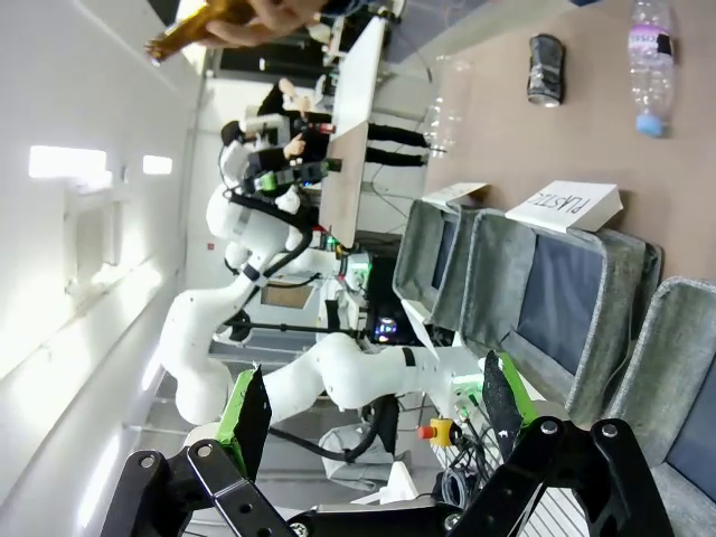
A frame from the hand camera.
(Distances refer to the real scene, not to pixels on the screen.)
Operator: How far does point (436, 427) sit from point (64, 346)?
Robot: 2.38 meters.
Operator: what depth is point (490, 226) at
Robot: 0.60 meters.
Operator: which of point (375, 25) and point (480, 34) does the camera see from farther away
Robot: Point (480, 34).
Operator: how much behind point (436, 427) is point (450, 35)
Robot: 1.85 meters.
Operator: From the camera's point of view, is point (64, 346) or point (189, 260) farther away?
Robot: Point (189, 260).
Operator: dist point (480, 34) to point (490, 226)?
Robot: 2.51 meters.
